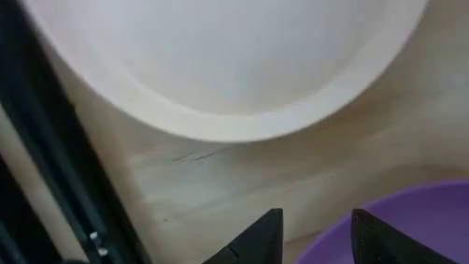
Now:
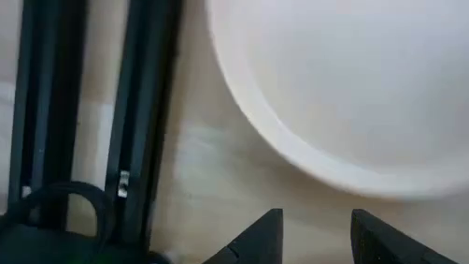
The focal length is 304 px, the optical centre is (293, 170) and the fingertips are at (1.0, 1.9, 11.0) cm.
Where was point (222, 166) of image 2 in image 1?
[176, 176]
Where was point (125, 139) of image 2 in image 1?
[73, 206]
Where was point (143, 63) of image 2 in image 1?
[42, 133]
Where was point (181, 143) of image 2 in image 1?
[128, 180]
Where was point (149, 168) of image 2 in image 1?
[113, 218]
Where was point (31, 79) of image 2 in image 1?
out of view
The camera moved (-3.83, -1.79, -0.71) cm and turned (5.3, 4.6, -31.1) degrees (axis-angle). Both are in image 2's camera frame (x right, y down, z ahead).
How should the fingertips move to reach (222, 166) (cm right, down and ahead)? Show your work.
Same point in image 1: (176, 176)
Lens distortion: small
Without the rotation = (176, 176) rotated by (-5.3, -4.6, 31.1) degrees = (155, 134)
Shift in x = 155 - 222 = -67 px
Pixels from centre = 155 - 293 = -138 px
Depth = (focal length * move right - pixels from centre * move ahead) / shift = (304 * (-3.83) - (-138) * (-0.71)) / (-67) = (-1164.32 - 97.98) / (-67) = -1262.3 / (-67) = 18.8 cm
Right of the camera = (x - centre x) * depth / focal length = (222 - 293) * 18.8 / 304 = -4.4 cm
Down from the camera = (y - centre y) * depth / focal length = (166 - 170) * 18.8 / 304 = -0.2 cm
From the fingertips = (right, down, depth) - fingertips = (-4.4, -0.2, 18.8) - (1.0, 1.9, 11.0) = (-5.4, -2.1, 7.8) cm
Would the fingertips close on that exact spot? no
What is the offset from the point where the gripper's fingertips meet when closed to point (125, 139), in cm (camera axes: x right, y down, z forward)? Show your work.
Same point in image 1: (73, 206)
Lens distortion: small
Without the rotation = (73, 206) rotated by (-5.3, -4.6, 31.1) degrees = (42, 103)
Shift in x = 42 - 125 = -83 px
Pixels from centre = 42 - 293 = -251 px
Depth = (focal length * move right - pixels from centre * move ahead) / shift = (304 * (-3.83) - (-251) * (-0.71)) / (-83) = (-1164.32 - 178.21) / (-83) = -1342.53 / (-83) = 16.2 cm
Right of the camera = (x - centre x) * depth / focal length = (125 - 293) * 16.2 / 304 = -9.0 cm
Down from the camera = (y - centre y) * depth / focal length = (139 - 170) * 16.2 / 304 = -1.7 cm
From the fingertips = (right, down, depth) - fingertips = (-9.0, -1.7, 16.2) - (1.0, 1.9, 11.0) = (-10.0, -3.6, 5.2) cm
Would the fingertips close on that exact spot? no
